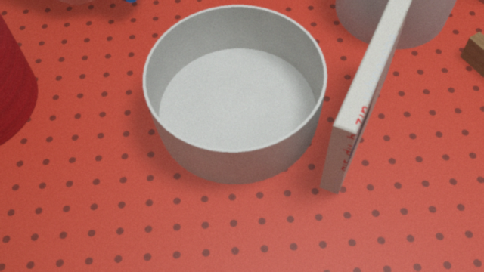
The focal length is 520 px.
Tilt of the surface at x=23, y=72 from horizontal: 88 deg
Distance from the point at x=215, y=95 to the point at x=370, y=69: 104 millimetres
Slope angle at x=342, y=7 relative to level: 88 deg
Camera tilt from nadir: 31 deg
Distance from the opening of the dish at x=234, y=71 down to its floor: 35 millimetres
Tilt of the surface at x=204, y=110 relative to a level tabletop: 0 deg
